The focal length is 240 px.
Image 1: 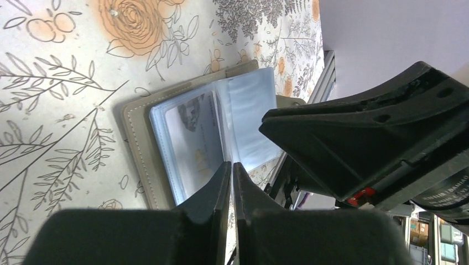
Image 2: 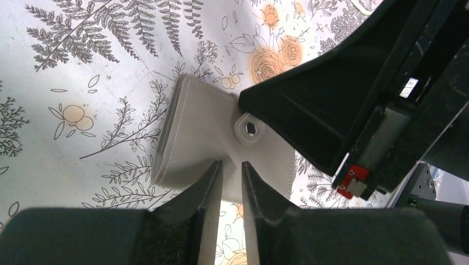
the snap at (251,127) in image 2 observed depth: 0.181 m
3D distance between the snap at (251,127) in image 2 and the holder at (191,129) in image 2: 0.050 m
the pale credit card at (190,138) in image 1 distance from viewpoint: 0.171 m
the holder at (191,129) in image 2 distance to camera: 0.151 m
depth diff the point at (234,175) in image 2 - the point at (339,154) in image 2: 0.051 m
